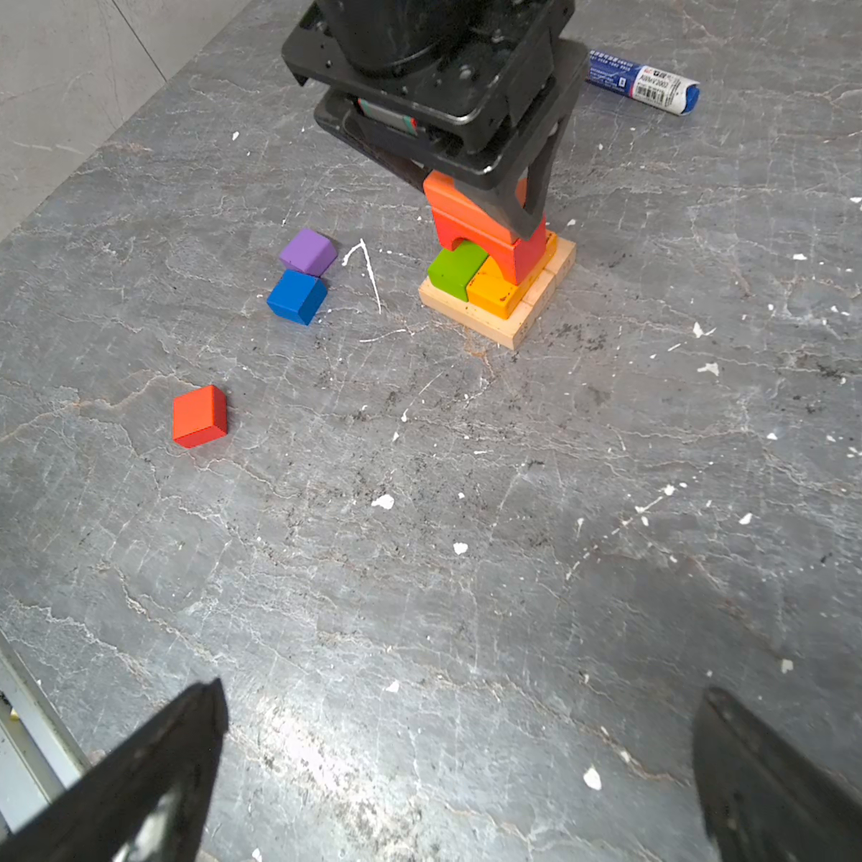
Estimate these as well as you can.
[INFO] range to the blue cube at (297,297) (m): 0.334
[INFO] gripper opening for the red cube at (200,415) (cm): 3.4
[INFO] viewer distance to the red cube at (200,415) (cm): 31.1
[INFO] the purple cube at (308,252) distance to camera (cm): 34.9
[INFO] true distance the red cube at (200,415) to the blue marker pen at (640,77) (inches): 14.8
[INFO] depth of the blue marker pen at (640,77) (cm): 34.9
